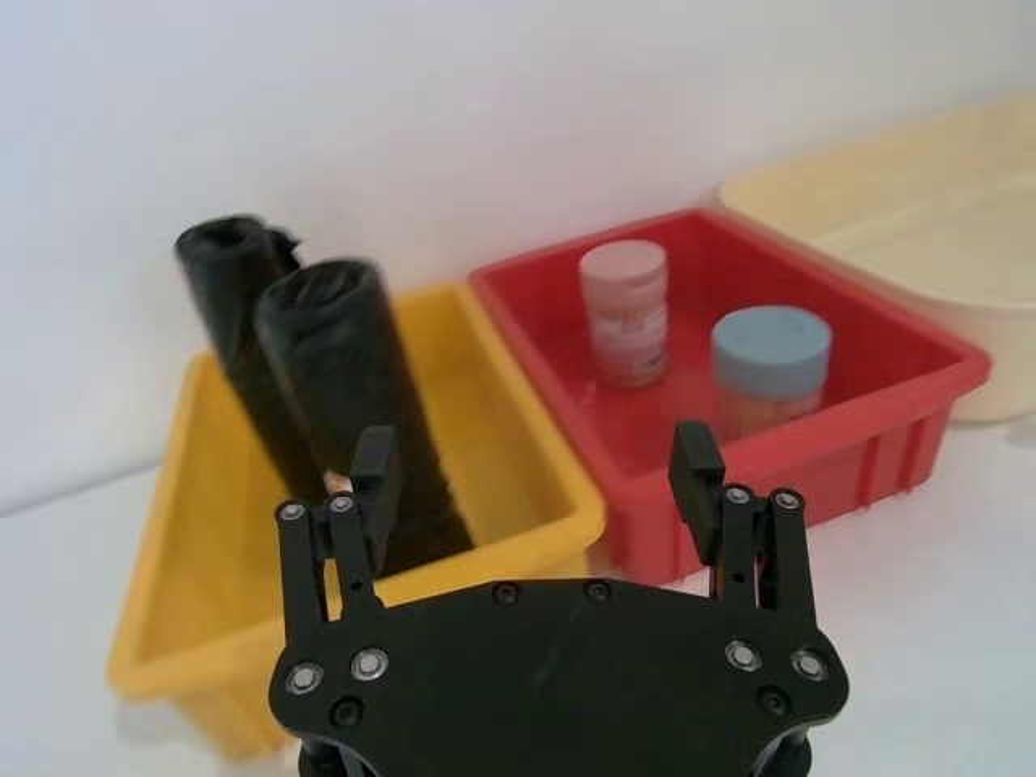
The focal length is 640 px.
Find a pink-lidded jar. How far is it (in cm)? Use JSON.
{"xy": [624, 271], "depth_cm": 36.6}
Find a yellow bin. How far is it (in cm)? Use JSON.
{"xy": [199, 630], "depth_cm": 25.9}
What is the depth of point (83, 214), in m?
0.335
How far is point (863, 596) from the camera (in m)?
0.275
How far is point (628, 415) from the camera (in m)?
0.388
